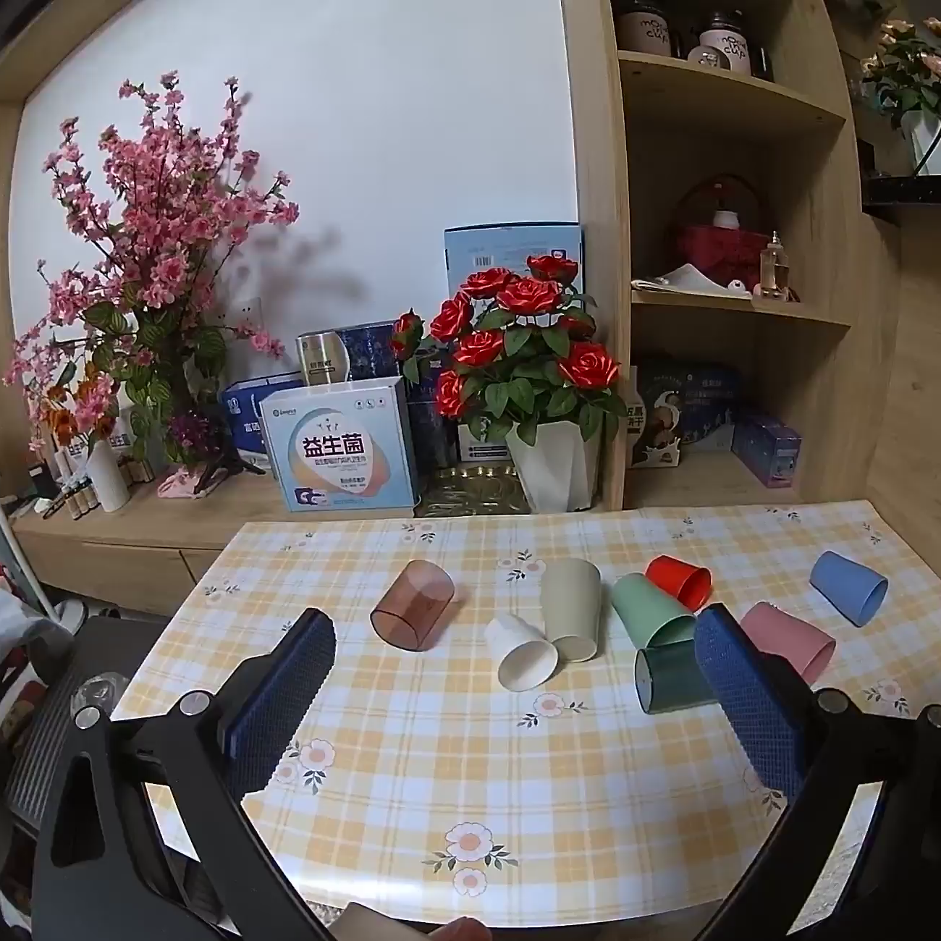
Q: Suppose two grippers wait at opposite side edges of the image. Which one, right or left, has the longer reach to the pink cup at x=782, y=635?
A: left
Q: If this photo is mirrored horizontally, which side of the beige cup at x=569, y=593 will the pink cup at x=782, y=635 be on, right or left?
A: left
Q: Where should a robot be, right or left of the small red cup at x=689, y=583, to push it away from the side edge of the picture it's nearest?
A: right
Q: If a report wrongly lists one of the beige cup at x=569, y=593 or the light-blue box at x=339, y=442 as the smaller, which one does it list?
A: the light-blue box
